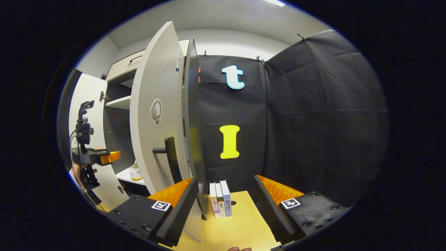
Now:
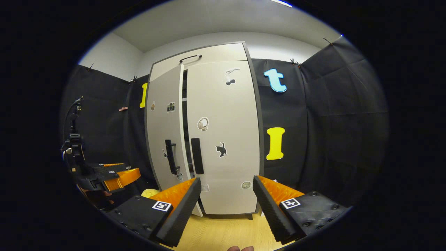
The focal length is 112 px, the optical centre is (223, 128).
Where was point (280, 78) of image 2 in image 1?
[239, 75]
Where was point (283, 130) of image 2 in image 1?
[237, 128]
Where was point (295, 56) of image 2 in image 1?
[264, 53]
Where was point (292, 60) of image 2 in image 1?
[257, 57]
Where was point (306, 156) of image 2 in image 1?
[265, 154]
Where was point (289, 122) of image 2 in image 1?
[245, 119]
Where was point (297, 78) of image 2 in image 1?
[259, 75]
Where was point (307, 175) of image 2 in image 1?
[268, 174]
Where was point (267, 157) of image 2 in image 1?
[221, 156]
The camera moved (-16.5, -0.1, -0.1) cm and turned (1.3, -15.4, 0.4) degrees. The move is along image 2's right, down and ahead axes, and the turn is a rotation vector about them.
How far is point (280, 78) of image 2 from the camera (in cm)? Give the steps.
Match in image 1: (239, 75)
Lens distortion: too large to triangulate
Estimated depth ~ 93.3 cm
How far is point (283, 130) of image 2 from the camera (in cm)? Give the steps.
Match in image 1: (237, 128)
Lens distortion: too large to triangulate
Estimated depth ~ 94.2 cm
